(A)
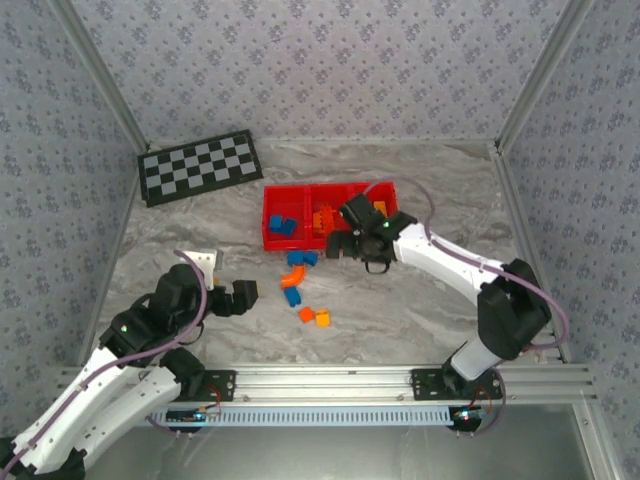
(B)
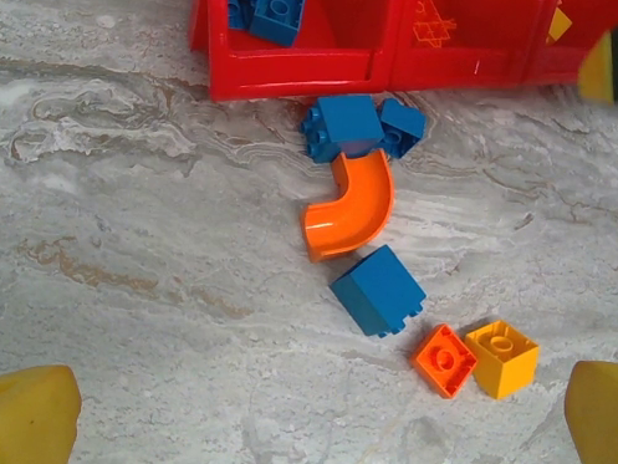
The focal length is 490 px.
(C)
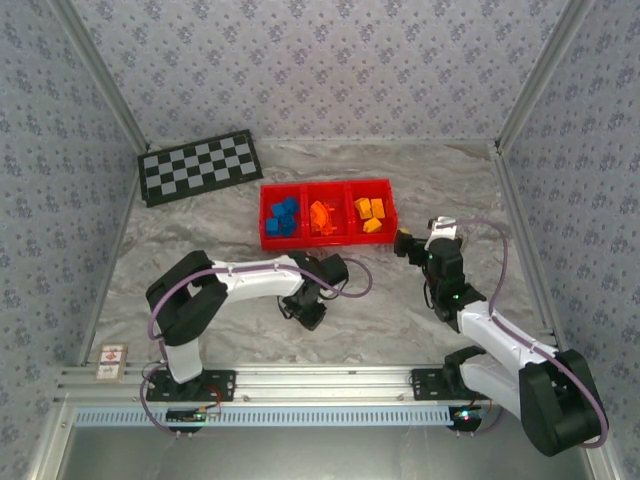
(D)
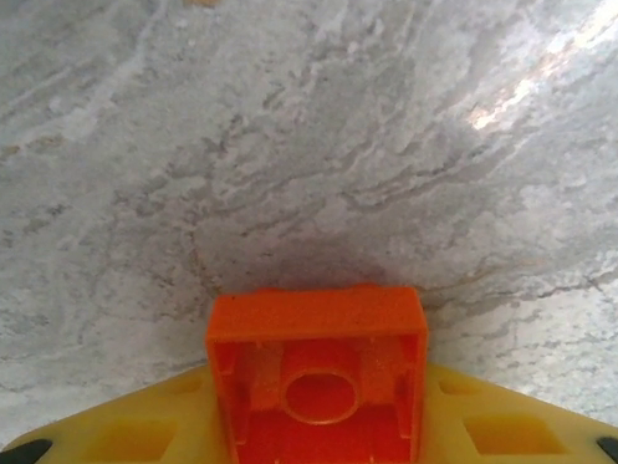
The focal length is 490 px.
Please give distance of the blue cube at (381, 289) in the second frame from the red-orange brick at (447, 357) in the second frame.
Approximately 2.6 in
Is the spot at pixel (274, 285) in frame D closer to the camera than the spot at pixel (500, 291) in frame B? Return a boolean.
True
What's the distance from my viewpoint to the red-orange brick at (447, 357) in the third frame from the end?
Approximately 11.8 in
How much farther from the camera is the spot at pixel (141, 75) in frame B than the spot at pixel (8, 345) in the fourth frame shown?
8.3 in
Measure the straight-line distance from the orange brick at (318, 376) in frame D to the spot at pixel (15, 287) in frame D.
Approximately 2.1 in
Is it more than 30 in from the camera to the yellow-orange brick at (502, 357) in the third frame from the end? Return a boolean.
False
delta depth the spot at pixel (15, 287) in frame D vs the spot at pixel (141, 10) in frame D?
Approximately 0.9 in
